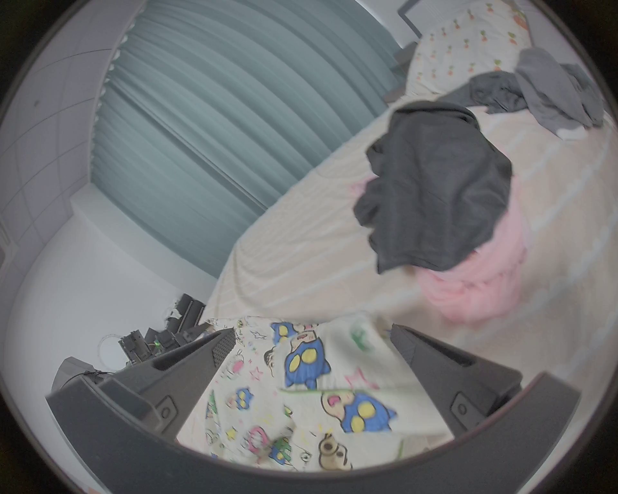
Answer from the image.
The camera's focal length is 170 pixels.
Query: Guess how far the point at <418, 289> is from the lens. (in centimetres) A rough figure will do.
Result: 18 cm
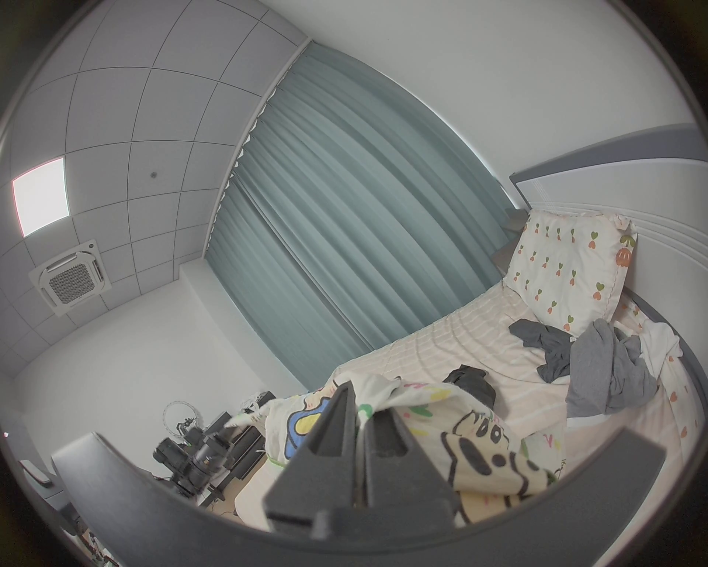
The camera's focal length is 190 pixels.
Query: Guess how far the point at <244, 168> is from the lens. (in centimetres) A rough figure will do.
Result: 176 cm
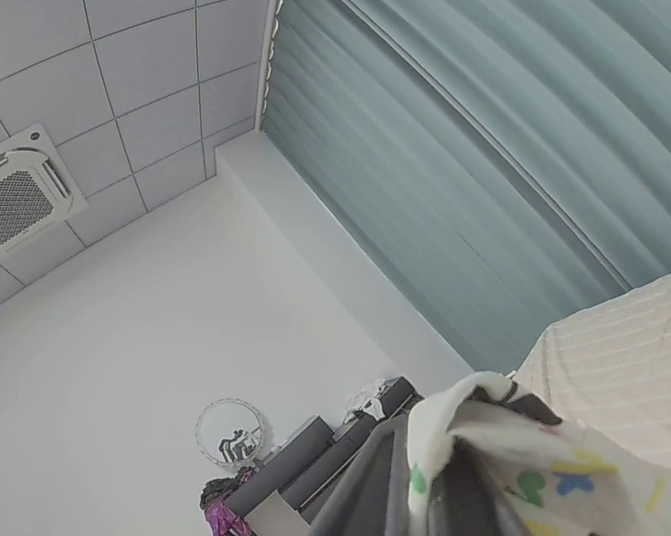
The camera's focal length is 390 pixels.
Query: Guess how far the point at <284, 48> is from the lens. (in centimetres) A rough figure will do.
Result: 247 cm
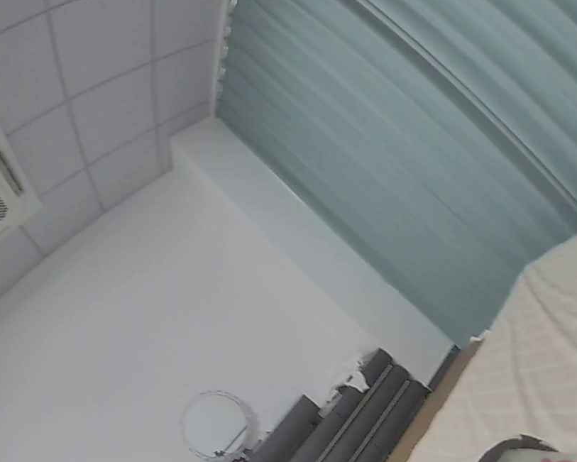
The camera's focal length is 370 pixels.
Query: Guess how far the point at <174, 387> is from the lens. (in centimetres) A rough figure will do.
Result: 263 cm
